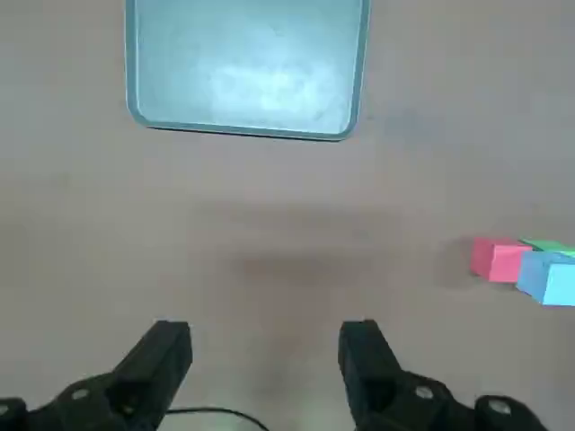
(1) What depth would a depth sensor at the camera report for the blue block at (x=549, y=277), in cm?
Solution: About 48 centimeters.
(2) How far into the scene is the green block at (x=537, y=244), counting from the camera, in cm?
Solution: About 56 centimeters.
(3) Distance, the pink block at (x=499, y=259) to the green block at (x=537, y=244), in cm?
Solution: About 9 centimeters.
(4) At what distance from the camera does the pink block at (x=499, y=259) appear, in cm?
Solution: About 53 centimeters.
